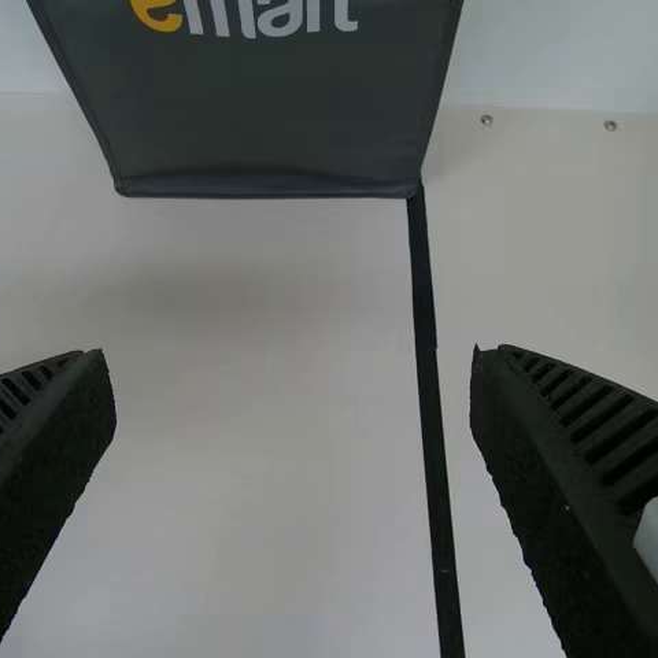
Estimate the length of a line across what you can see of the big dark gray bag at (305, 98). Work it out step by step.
Real span ≈ 28.4 cm
Opposite edges: (78, 98), (437, 98)
Span in pixels = 437 - 78 = 359 px
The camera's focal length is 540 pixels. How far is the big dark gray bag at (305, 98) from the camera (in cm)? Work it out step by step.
Distance from the camera = focal length × real span / span in pixels = 540 × 28.4 / 359 = 42.7 cm
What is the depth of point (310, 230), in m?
0.52
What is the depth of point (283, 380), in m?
0.45
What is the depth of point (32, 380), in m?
0.10
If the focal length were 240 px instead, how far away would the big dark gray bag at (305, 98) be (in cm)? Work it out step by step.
Distance from the camera = focal length × real span / span in pixels = 240 × 28.4 / 359 = 19.0 cm
